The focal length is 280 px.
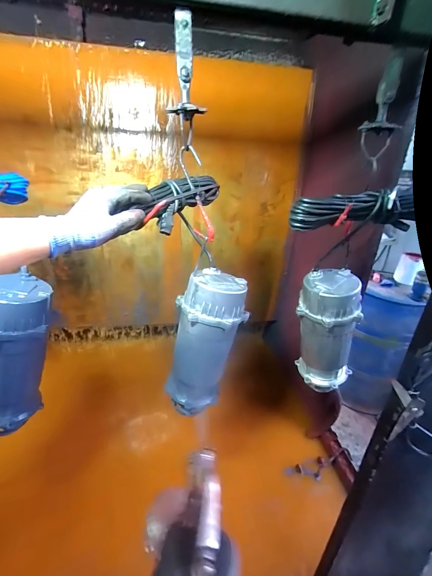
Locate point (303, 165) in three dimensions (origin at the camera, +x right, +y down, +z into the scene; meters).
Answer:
(0.389, -0.545, 1.266)

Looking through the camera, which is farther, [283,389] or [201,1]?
[283,389]

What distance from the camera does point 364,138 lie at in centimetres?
58.7

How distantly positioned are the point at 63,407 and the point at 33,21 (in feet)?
5.206

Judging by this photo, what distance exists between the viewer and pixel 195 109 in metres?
0.499

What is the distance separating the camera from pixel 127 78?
3.769ft

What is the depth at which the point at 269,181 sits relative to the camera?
132.8cm

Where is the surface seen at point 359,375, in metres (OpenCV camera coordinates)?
(0.901, 0.551, 1.786)

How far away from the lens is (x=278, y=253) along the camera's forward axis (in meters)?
1.399

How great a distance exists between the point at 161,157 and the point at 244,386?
1162 mm

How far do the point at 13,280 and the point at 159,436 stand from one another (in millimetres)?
877

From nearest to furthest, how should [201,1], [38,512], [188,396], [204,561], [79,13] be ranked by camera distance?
1. [204,561]
2. [201,1]
3. [188,396]
4. [38,512]
5. [79,13]

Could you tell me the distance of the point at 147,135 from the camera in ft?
3.950

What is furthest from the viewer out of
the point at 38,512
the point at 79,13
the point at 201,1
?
the point at 79,13

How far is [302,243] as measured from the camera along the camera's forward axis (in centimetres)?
145.0

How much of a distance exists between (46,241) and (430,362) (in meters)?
0.606

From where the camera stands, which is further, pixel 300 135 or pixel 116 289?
pixel 116 289

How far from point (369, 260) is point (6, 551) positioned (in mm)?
1480

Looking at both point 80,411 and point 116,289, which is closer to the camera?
point 80,411

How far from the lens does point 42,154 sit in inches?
44.75

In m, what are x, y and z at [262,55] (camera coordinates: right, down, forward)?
(0.207, -1.033, 1.259)

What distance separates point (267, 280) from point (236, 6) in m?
1.138

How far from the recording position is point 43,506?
972 millimetres
